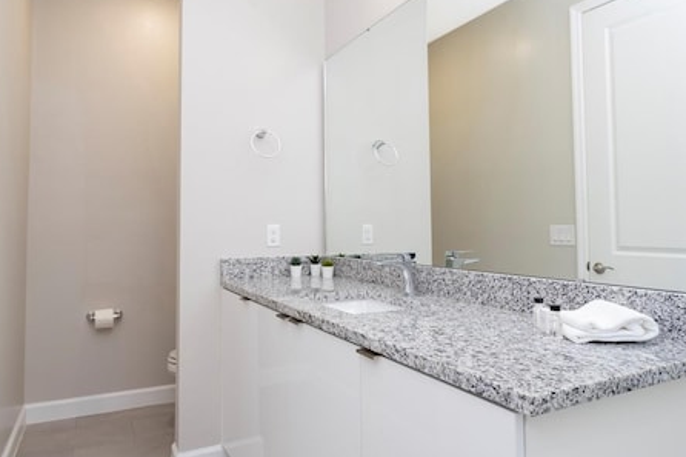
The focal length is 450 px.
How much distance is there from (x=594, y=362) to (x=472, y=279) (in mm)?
719

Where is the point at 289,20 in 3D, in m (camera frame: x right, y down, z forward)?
(-0.29, -1.14, 2.42)

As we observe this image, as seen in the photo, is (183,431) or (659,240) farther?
(183,431)

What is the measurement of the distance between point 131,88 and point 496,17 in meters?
2.41

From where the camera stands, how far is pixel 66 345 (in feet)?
9.14

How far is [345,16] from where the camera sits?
234cm

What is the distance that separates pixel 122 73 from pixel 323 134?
4.97ft

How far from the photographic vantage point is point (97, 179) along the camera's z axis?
2.86 m

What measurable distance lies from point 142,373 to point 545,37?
2.96m

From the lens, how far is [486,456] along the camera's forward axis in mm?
797

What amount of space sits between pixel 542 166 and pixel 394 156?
769 millimetres

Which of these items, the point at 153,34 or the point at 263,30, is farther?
the point at 153,34

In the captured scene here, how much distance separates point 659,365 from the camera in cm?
91

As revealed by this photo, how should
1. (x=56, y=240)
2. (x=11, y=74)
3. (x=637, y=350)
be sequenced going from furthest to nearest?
(x=56, y=240) > (x=11, y=74) > (x=637, y=350)

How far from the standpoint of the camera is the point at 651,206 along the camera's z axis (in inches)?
46.3

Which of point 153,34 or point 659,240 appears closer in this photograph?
point 659,240

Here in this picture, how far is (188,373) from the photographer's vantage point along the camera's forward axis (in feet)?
7.07

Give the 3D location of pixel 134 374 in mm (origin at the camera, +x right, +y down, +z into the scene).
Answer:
(-1378, 957, 2967)

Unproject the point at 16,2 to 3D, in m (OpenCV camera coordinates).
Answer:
(-1.62, -1.12, 2.11)

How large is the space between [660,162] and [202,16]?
79.2 inches

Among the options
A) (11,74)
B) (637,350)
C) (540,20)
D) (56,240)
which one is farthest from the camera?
(56,240)

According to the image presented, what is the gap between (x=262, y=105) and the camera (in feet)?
7.66

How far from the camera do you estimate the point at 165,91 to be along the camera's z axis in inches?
120
